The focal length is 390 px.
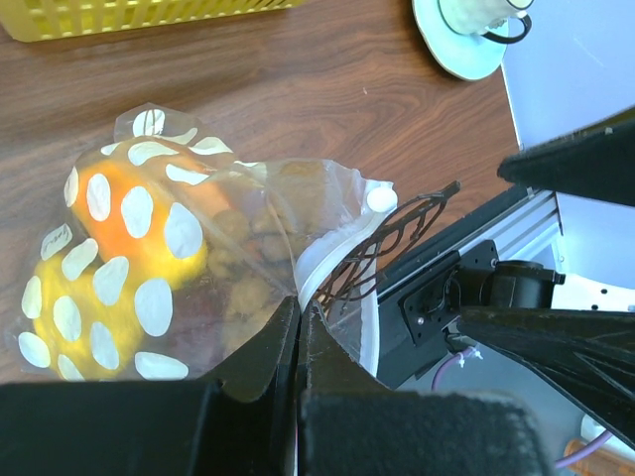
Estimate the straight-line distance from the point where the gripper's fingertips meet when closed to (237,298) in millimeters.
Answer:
43

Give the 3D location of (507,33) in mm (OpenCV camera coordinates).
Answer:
(262, -296, 545)

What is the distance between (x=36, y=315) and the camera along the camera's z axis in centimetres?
25.2

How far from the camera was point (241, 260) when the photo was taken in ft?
0.58

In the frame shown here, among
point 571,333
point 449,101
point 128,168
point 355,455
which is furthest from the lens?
point 449,101

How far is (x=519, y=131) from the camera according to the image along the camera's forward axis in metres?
0.65

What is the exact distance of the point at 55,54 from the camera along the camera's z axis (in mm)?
299

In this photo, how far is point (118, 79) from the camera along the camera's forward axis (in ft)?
1.06

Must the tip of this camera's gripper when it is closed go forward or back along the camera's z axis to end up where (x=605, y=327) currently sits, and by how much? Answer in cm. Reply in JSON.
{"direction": "back", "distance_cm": 4.0}

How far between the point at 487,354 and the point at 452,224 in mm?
212

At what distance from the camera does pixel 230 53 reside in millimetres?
371

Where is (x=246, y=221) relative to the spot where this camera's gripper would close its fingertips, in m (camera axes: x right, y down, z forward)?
(-0.028, -0.033, 0.032)

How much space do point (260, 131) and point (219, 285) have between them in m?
0.25

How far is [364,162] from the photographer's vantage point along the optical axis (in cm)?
46.1

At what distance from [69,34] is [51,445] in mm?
350

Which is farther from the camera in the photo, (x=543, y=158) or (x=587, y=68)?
(x=587, y=68)

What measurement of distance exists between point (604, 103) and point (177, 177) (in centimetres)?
62.2

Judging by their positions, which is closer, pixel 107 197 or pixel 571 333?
pixel 571 333

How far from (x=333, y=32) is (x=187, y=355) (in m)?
0.39

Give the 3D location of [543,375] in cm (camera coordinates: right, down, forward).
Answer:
(7.8, 4.8, 13.6)

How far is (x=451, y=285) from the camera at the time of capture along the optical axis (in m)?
0.52

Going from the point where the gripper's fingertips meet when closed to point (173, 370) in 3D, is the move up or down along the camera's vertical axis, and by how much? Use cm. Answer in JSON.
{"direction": "down", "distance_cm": 4.2}

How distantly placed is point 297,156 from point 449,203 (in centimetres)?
24.6

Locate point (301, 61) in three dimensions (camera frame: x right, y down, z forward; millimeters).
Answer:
(-24, -192, 412)

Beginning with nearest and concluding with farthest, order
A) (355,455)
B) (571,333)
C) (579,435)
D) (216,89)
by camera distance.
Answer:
(355,455) < (571,333) < (216,89) < (579,435)

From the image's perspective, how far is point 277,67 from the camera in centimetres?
39.8
